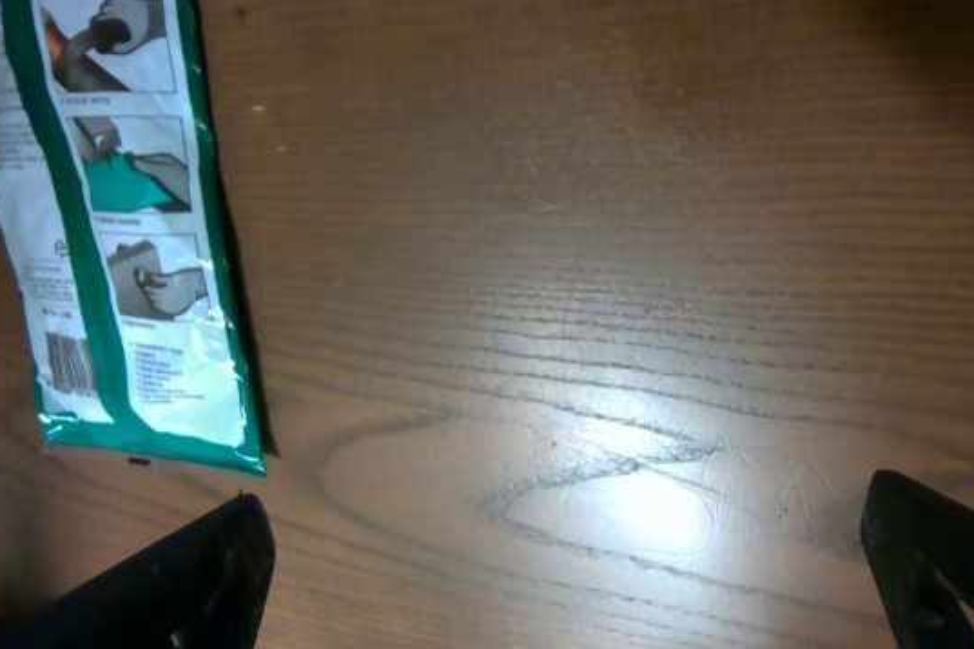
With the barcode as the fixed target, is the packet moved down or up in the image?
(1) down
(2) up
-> 1
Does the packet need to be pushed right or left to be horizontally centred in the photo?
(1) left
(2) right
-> 2
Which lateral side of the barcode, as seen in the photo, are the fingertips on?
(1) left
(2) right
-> 2
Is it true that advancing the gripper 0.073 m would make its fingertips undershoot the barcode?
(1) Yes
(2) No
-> 1
